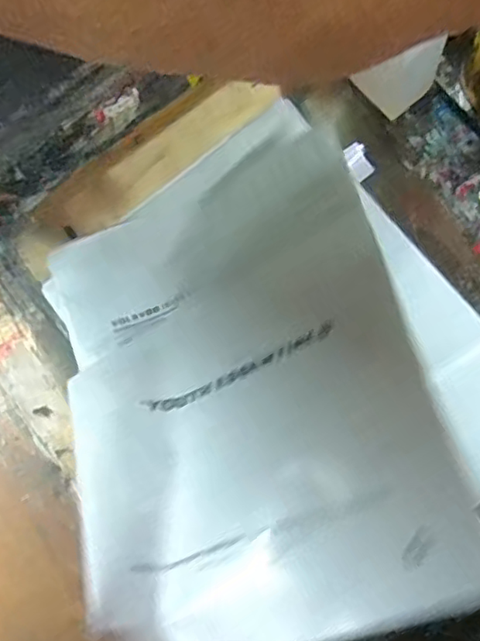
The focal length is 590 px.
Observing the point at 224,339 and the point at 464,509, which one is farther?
the point at 224,339

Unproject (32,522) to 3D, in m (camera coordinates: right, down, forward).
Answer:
(-0.218, 0.213, 0.618)

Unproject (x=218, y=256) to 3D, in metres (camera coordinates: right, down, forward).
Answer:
(-0.022, -0.066, 0.630)

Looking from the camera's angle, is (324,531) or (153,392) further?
(153,392)

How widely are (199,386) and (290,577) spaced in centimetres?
20.4

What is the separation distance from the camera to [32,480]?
63.0cm

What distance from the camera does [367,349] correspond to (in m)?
0.464

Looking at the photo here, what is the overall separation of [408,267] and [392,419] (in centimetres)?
23.4

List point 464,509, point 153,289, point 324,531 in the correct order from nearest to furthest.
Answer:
1. point 464,509
2. point 324,531
3. point 153,289

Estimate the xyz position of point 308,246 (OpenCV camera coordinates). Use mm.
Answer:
(67, -72, 582)

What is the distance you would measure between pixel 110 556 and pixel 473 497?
282 mm

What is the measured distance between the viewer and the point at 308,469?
1.527 feet

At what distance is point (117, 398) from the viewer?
0.577 metres

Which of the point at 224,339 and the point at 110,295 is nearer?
the point at 224,339

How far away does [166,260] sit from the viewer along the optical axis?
0.648m

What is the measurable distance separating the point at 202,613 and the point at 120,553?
0.084 meters

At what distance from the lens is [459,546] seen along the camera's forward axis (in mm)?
380

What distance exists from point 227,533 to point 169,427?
0.119 m

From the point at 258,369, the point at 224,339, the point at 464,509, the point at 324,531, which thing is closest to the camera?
the point at 464,509

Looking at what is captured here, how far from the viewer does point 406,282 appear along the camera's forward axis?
0.622m

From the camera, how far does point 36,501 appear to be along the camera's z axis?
2.046 ft

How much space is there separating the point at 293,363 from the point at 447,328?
0.647 feet

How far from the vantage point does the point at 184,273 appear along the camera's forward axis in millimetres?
642
